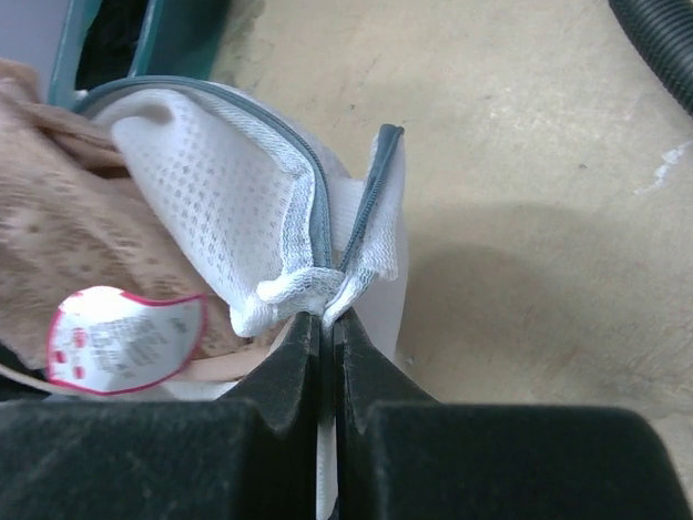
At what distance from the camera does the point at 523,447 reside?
0.106 ft

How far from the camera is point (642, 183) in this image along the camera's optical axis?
222mm

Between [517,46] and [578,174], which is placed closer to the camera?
[578,174]

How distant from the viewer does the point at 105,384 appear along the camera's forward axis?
158 millimetres

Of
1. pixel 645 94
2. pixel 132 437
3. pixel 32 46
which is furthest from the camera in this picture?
pixel 32 46

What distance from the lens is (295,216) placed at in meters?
0.139

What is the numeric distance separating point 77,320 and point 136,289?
0.021m

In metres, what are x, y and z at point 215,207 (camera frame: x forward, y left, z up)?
(0.142, 0.039, 0.015)

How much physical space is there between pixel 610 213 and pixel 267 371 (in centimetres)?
20.0

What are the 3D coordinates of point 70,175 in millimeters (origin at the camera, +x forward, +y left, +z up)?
(152, 89, 27)

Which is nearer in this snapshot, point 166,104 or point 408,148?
point 166,104

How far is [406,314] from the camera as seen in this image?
291 millimetres

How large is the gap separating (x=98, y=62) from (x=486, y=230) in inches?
19.36

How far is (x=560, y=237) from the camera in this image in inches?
9.48

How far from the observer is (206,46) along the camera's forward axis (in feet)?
1.570

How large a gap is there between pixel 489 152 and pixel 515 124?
1.9 cm

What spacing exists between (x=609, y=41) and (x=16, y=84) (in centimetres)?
26.0

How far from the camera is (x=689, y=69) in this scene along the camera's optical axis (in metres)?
0.199

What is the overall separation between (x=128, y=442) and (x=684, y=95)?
245mm

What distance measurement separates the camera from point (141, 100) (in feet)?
0.502

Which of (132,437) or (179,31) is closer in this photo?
(132,437)

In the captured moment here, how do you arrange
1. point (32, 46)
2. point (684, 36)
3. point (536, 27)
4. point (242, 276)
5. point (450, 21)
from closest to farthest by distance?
point (242, 276), point (684, 36), point (536, 27), point (450, 21), point (32, 46)

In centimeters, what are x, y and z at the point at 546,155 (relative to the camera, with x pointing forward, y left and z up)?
(25.3, -10.3, 5.4)
